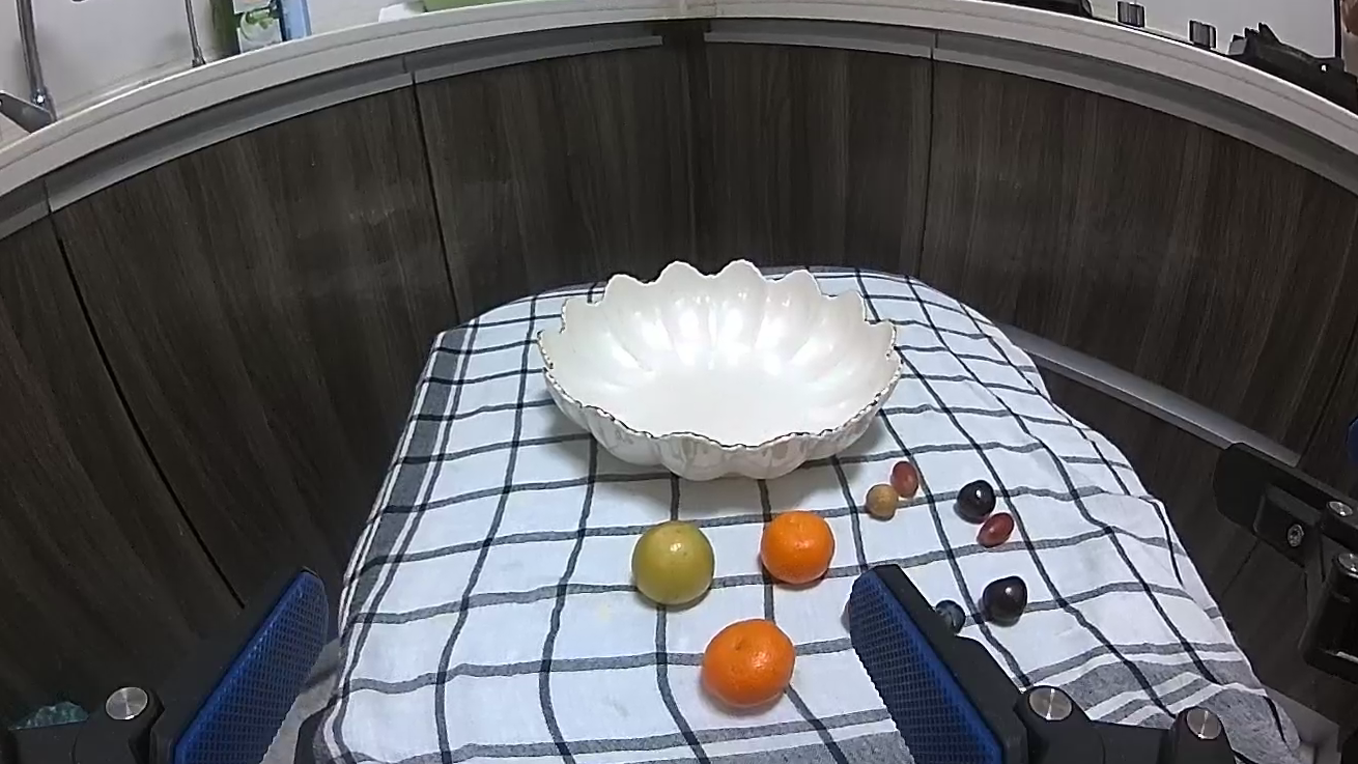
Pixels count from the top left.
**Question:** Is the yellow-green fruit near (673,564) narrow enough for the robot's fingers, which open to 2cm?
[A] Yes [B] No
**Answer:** B

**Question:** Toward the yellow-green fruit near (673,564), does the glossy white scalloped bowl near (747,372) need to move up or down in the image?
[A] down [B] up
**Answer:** A

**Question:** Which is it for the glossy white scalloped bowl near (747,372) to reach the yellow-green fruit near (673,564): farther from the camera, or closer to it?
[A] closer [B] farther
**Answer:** A

